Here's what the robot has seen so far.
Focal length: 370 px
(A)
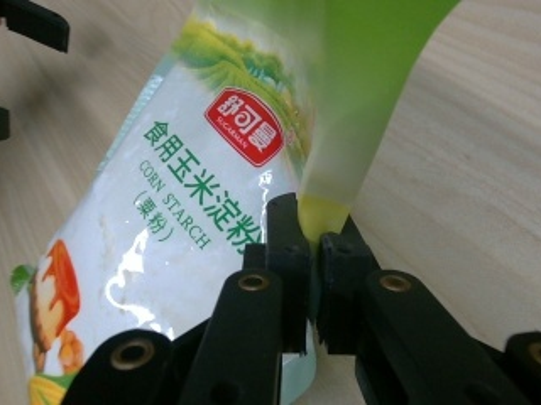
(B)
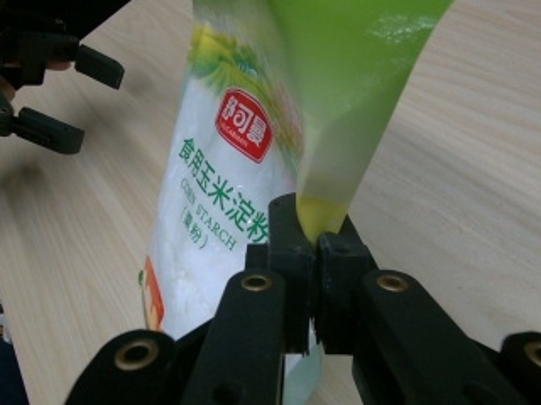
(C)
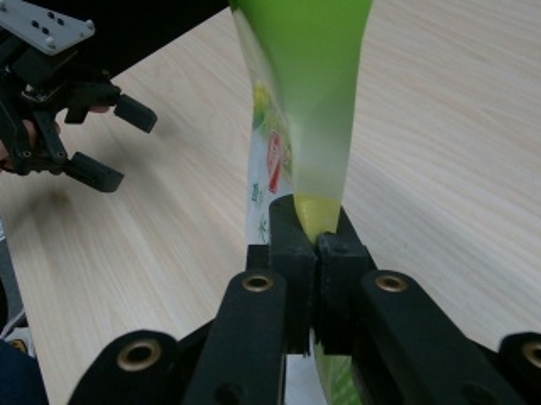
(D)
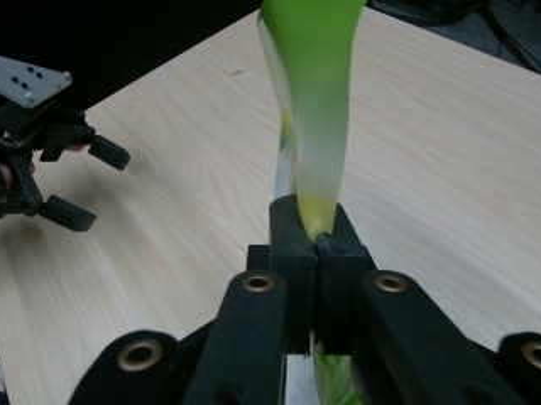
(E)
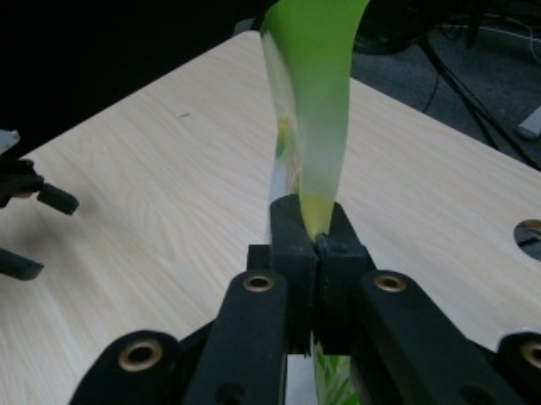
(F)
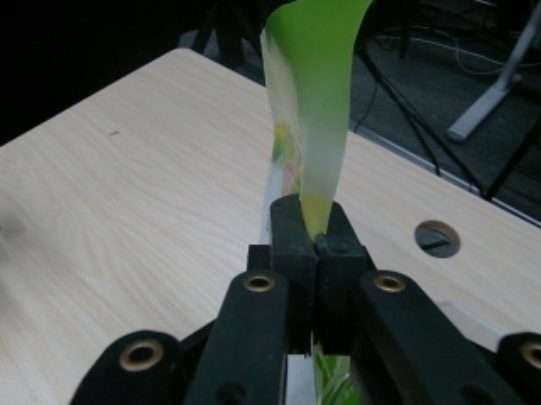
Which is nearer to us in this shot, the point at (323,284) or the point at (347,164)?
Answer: point at (323,284)
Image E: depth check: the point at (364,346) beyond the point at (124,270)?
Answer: No
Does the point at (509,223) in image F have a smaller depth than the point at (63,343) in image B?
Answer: No
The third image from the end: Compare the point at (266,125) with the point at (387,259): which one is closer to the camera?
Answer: point at (387,259)
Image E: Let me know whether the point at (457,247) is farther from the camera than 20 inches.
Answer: No
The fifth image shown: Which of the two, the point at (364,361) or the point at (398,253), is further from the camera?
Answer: point at (398,253)
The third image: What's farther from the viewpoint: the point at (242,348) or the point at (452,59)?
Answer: point at (452,59)
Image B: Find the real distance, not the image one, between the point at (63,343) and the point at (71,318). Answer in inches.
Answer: 0.7
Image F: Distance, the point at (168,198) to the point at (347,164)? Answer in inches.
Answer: 9.3
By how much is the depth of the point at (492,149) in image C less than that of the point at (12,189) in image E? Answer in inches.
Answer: 2.5
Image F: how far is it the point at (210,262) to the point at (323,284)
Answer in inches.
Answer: 13.3
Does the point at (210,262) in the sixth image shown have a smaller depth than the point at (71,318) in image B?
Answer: No
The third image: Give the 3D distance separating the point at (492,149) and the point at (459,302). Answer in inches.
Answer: 5.5
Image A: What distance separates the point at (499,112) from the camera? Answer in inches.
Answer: 6.1
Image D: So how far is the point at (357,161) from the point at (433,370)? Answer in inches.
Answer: 13.4
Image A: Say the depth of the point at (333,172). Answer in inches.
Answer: 3.5
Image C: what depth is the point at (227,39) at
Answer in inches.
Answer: 19.0
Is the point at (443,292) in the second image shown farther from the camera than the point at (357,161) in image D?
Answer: No
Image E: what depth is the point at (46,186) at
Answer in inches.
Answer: 15.5
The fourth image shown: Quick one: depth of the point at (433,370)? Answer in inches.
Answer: 2.0
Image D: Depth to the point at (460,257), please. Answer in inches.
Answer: 11.9
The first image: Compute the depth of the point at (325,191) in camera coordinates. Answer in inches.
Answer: 3.6
